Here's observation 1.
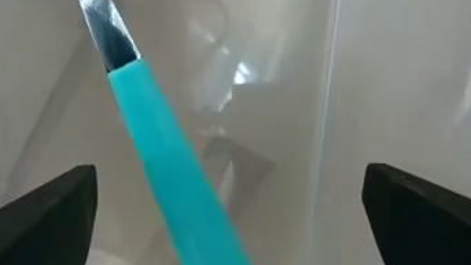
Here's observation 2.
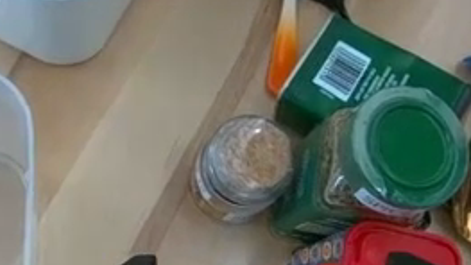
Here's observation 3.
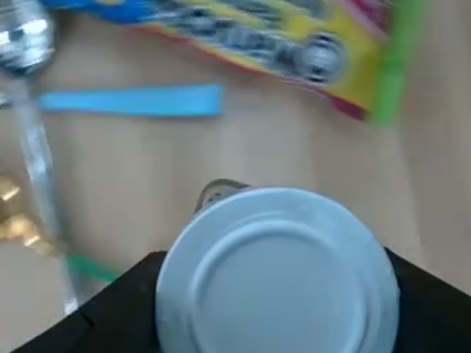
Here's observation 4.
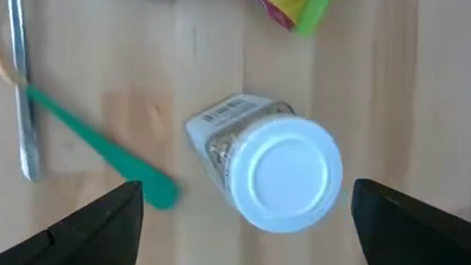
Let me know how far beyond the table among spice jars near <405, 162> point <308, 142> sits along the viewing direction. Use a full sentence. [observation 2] Compared with the table among spice jars near <405, 162>, point <308, 142> is farther from the lens by 4.5 centimeters.
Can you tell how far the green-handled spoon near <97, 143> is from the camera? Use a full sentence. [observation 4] The distance between the lens and the green-handled spoon near <97, 143> is 22.6 centimeters.
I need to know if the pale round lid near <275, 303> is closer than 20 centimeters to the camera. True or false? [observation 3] True.
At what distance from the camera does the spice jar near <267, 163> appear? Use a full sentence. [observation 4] Along the camera's viewing axis, the spice jar near <267, 163> is 14.2 centimeters out.
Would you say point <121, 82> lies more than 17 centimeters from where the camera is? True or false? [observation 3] True.
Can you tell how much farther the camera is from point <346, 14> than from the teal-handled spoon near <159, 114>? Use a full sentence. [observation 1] Point <346, 14> sits deeper in the scene than the teal-handled spoon near <159, 114>, by 3.5 centimeters.
